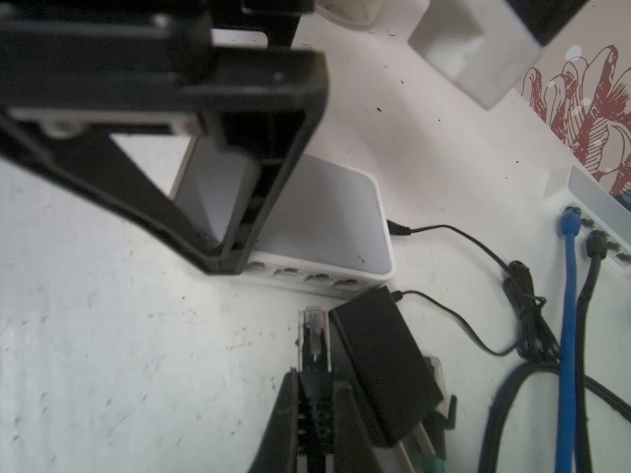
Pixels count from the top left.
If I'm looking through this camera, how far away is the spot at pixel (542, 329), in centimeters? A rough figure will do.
about 17cm
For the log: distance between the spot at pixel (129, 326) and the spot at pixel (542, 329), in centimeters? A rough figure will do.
about 23cm
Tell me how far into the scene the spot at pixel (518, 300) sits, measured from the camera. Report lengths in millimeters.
about 181mm
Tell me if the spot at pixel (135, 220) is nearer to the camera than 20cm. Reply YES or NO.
YES
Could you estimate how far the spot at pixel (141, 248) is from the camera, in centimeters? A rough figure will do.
about 12cm
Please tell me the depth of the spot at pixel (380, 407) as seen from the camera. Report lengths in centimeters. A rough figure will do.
about 10cm
